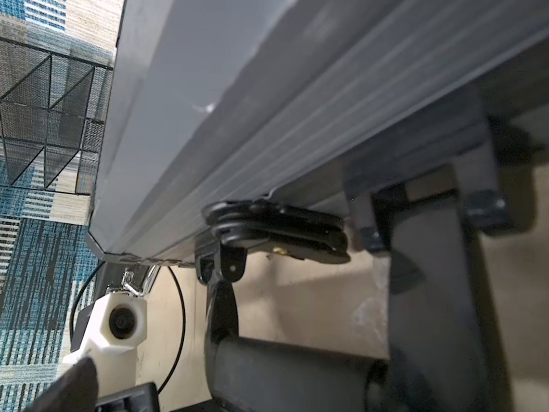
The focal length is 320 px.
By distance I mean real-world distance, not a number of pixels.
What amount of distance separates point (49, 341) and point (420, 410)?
925mm

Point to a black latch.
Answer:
(274,229)

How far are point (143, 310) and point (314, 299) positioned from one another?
0.146 meters

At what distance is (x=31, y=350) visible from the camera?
0.727 metres

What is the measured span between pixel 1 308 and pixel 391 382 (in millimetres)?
941

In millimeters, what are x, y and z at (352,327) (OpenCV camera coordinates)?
(33, 48, 145)

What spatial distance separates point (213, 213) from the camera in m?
0.117

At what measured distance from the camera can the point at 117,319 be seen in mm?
225

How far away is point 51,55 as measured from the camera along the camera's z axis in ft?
1.768

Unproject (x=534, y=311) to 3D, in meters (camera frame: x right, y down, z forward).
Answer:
(0.068, 0.026, 0.093)

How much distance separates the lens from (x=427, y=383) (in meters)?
0.071

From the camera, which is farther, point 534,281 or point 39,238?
point 39,238

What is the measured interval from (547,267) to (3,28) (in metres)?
0.770

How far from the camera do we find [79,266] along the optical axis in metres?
0.832

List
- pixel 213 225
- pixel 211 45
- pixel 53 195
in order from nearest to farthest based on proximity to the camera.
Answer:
1. pixel 211 45
2. pixel 213 225
3. pixel 53 195

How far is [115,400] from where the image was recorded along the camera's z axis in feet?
0.544

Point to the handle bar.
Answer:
[294,379]

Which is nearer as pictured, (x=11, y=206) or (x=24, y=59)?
(x=24, y=59)

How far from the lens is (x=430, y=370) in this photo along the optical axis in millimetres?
71
